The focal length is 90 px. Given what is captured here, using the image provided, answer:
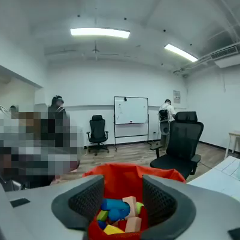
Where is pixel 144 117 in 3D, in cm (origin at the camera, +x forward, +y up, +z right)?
(314.7, 9.4, 86.8)

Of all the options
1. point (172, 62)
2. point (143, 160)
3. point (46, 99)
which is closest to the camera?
point (143, 160)

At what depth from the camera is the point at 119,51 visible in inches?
107.25

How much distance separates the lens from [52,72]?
8.605 feet

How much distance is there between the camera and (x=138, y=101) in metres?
3.089

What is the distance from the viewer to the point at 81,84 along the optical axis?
2.842 m

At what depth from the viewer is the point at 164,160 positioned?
1142 mm

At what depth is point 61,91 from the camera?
107.01 inches

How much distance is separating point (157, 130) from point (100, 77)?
2.879 meters

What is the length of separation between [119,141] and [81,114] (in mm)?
1612

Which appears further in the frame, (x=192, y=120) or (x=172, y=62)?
(x=172, y=62)

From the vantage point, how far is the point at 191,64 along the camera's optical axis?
8.553ft

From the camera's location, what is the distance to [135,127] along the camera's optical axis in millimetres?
3226

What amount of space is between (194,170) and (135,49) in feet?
11.531

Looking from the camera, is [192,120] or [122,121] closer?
[192,120]

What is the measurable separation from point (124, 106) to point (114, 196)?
2.901 m

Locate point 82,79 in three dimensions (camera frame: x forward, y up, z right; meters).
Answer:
(2.849, 1.357, -1.238)

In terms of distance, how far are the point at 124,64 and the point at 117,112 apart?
180.5 centimetres

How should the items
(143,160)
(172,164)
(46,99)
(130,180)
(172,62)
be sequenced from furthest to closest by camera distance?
(172,62), (46,99), (143,160), (172,164), (130,180)

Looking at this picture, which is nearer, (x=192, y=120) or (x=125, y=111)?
(x=192, y=120)

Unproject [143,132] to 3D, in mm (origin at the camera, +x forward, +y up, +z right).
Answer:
(3290, -463, 873)

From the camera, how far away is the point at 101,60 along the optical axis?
2.941 m

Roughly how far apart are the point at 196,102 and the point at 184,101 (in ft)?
1.810
